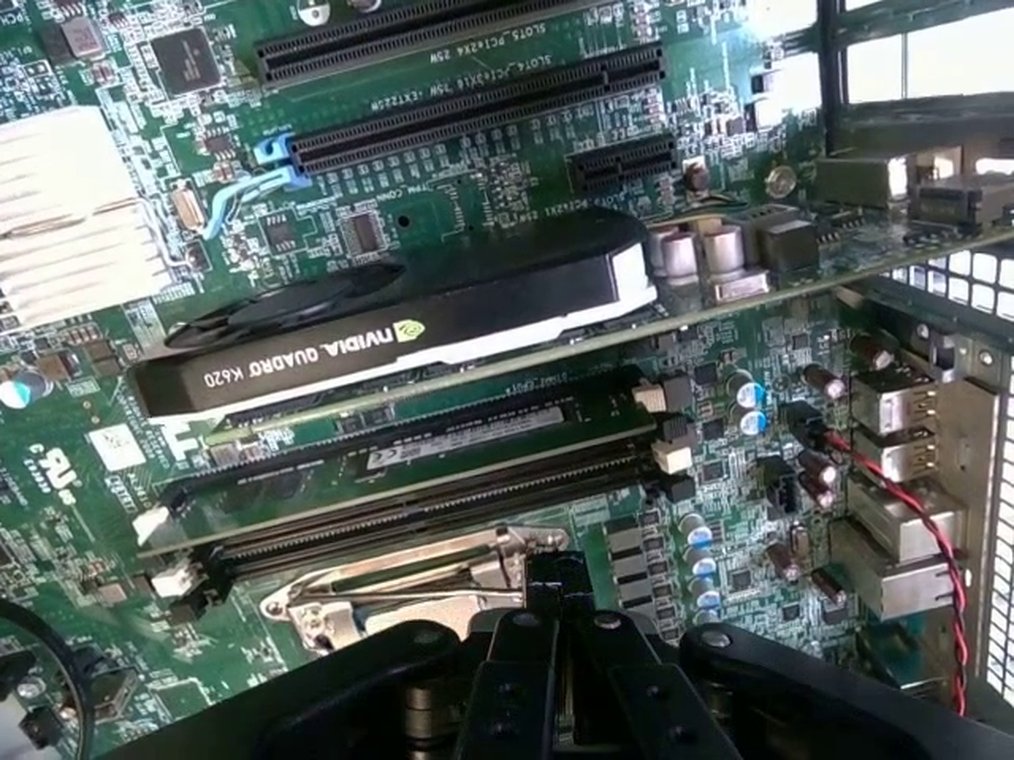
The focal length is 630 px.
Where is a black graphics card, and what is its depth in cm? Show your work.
Position in the image: (469, 300)
Endpoints: (134, 384), (642, 253)
Apparent size = sqrt((642 - 134)**2 + (384 - 253)**2) = 525 px
Real size ~ 8.5 cm
Depth = focal length * real size / apparent size = 630 * 8.5 / 525 = 10.2 cm
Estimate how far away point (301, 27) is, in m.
0.141
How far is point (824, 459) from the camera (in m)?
0.188
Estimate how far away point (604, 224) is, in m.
0.116
